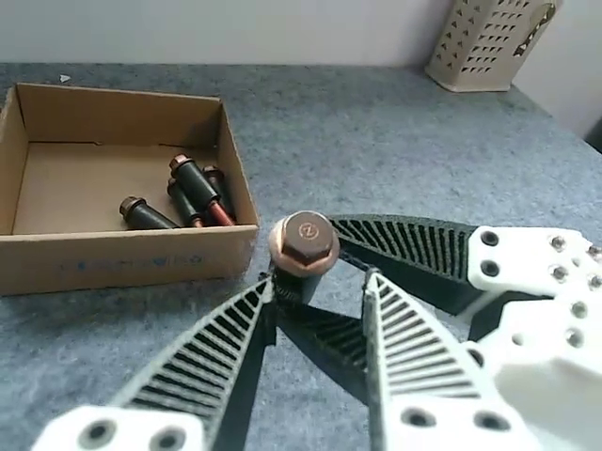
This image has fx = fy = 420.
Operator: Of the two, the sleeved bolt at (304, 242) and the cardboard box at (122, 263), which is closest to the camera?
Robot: The sleeved bolt.
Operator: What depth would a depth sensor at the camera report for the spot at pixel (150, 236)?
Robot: About 24.1 centimetres.
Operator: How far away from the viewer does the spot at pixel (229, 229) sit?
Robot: About 25.9 centimetres.
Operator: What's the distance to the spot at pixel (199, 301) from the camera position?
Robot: About 27.9 centimetres.
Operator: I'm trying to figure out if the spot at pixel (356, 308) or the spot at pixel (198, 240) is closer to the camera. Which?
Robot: The spot at pixel (198, 240).
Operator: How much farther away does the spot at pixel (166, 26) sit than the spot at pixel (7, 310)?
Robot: About 20.7 centimetres.
